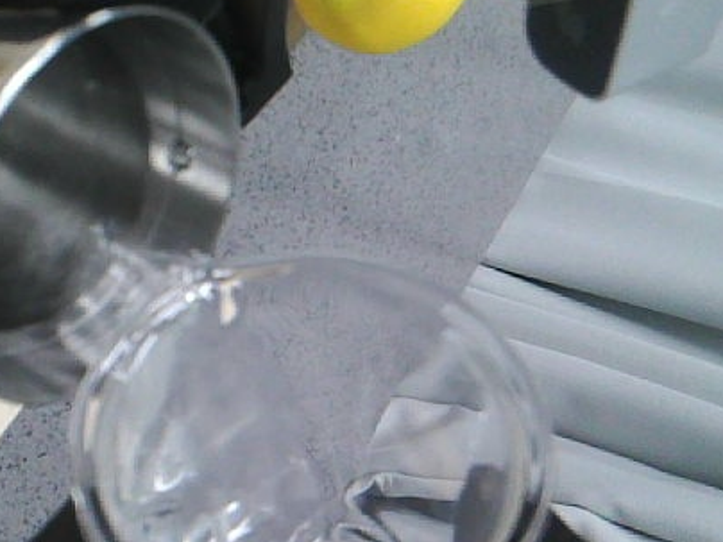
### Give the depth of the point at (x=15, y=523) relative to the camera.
31.2 centimeters

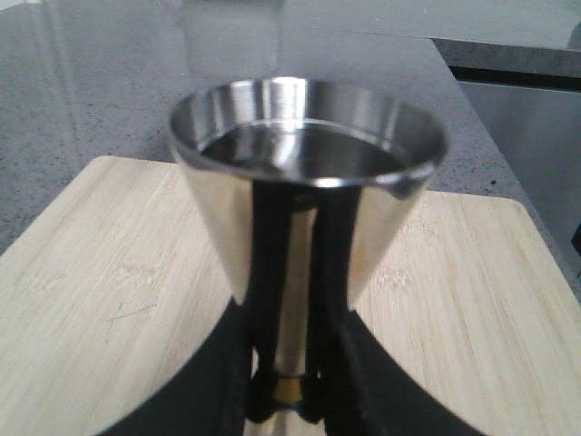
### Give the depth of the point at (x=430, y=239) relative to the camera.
25.2 centimeters

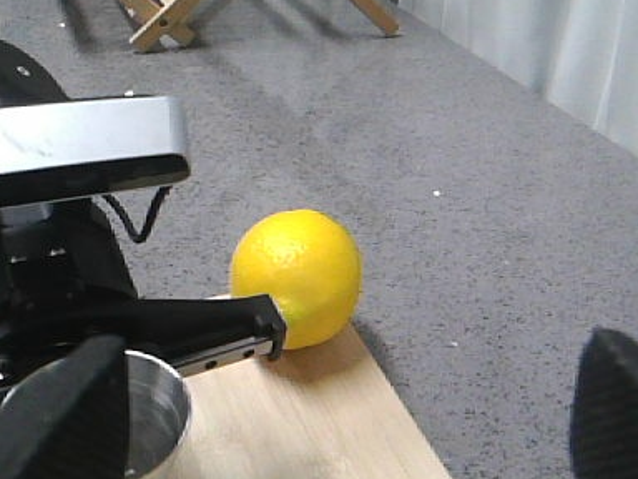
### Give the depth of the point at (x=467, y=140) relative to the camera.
67.5 centimeters

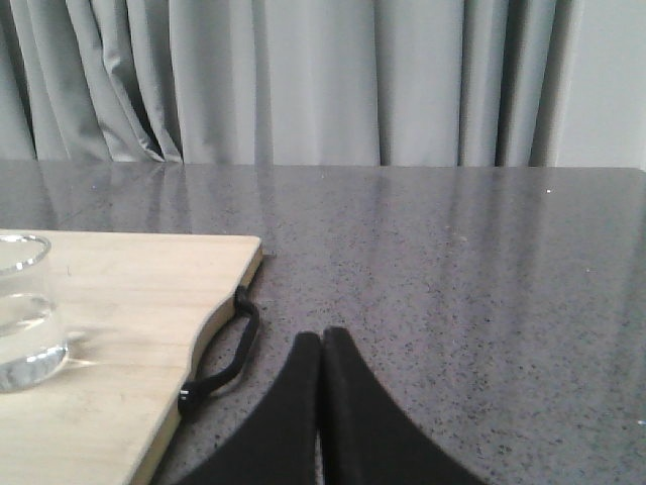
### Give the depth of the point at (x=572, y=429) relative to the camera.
23.1 centimeters

